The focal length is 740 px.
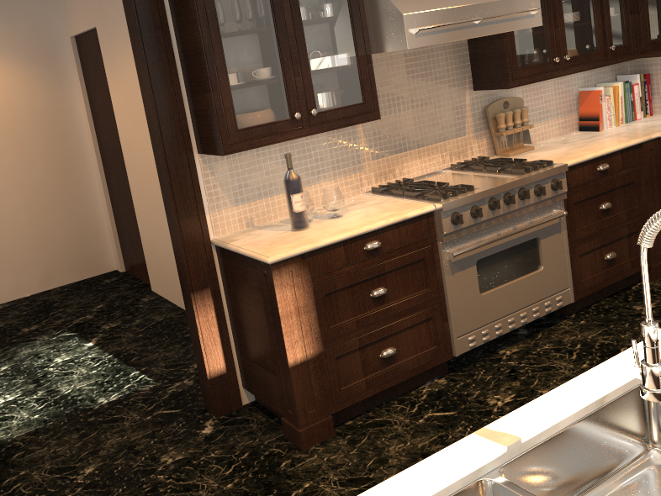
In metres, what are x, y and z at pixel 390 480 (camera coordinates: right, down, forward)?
(0.12, 0.45, 1.50)

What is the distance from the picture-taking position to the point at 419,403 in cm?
367

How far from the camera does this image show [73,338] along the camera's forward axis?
17.7 feet

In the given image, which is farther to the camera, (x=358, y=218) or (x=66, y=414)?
(x=66, y=414)

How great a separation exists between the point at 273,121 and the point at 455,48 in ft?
4.86

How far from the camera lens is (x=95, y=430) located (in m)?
3.95

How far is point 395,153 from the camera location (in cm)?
425

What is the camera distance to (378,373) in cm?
363

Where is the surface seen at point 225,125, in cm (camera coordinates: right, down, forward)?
(-48, -56, 334)

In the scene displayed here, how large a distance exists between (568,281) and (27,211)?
4.69 metres

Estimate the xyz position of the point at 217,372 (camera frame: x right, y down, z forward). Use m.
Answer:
(-0.57, 0.63, 3.84)

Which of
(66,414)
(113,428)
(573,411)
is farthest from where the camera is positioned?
(66,414)

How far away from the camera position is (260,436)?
142 inches

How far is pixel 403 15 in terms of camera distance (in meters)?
3.42

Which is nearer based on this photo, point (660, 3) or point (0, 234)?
point (660, 3)

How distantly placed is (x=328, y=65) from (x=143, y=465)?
2084mm

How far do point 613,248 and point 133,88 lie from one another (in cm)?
342

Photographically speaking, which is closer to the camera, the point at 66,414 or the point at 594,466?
the point at 594,466

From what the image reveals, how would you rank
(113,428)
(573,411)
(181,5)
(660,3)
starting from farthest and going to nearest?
(660,3), (113,428), (181,5), (573,411)

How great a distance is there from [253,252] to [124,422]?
1.33 metres

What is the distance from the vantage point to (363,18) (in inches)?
144

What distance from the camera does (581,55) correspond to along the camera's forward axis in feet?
14.9

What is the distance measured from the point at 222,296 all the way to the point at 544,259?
1.76 m
